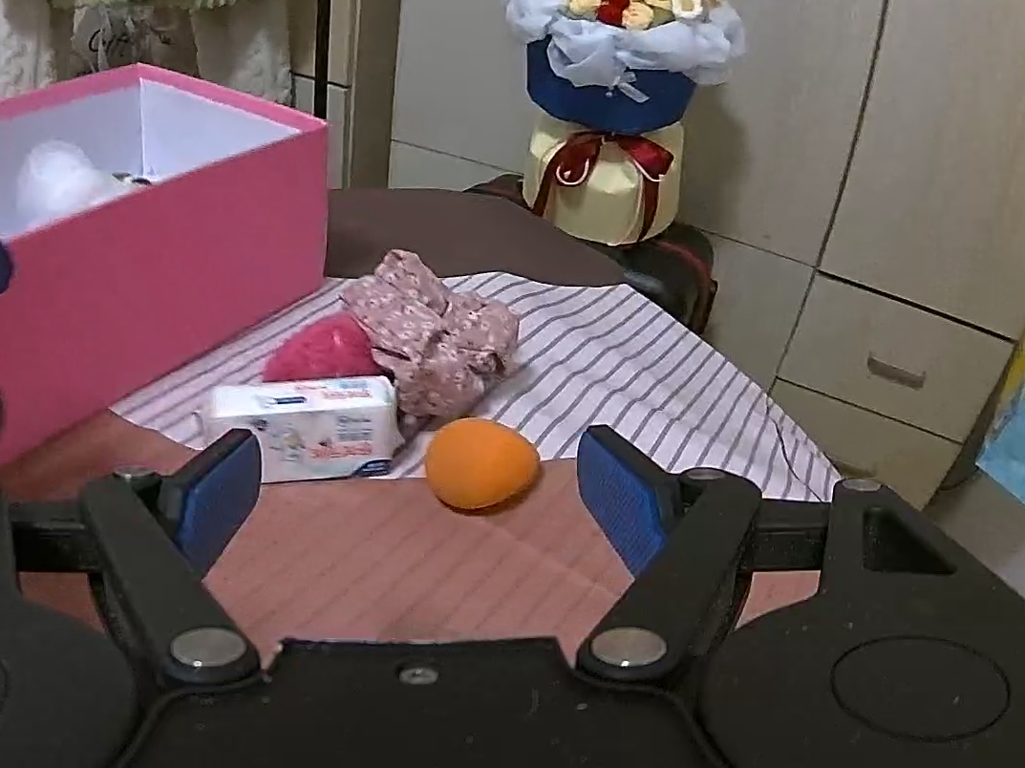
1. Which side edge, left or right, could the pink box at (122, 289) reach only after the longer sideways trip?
Right
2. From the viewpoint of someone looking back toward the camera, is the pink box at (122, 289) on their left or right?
Right
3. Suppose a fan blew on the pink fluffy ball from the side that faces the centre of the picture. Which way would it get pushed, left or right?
Left
